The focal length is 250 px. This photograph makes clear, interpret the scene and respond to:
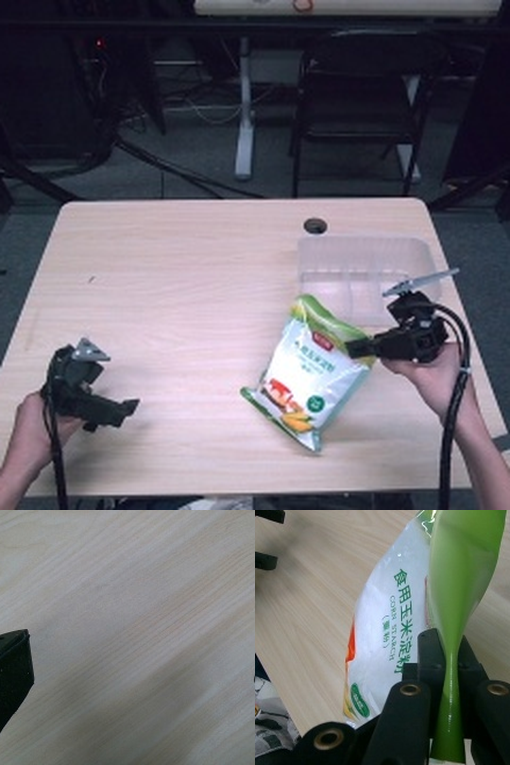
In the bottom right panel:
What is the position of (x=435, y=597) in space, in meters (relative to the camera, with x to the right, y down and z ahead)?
(0.021, -0.016, 0.097)

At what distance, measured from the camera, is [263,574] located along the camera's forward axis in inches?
17.24

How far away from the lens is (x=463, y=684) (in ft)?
0.257

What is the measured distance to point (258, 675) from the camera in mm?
364

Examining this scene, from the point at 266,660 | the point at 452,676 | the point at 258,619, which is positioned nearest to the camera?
the point at 452,676

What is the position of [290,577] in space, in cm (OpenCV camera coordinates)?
(-13.6, -9.0, 39.7)

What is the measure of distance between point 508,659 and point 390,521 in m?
0.233

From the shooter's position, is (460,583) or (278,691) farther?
(278,691)

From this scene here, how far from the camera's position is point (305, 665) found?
0.316m

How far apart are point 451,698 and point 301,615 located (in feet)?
1.011

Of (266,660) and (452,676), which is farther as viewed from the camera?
(266,660)

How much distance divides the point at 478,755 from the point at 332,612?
279mm

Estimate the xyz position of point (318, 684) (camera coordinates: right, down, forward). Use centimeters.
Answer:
(-7.1, 5.3, 29.6)

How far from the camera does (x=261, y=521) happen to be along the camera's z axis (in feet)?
1.672

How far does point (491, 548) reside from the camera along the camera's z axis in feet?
0.322

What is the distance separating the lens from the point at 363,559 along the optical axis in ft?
1.080

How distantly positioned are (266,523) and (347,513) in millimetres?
204

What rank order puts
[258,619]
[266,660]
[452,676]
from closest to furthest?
[452,676] < [266,660] < [258,619]

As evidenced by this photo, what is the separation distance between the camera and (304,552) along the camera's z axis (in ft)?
1.322

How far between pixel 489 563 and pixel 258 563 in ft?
1.072

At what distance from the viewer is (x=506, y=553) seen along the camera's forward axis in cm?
22.8

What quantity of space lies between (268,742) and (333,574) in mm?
224

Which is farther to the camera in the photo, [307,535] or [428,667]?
[307,535]
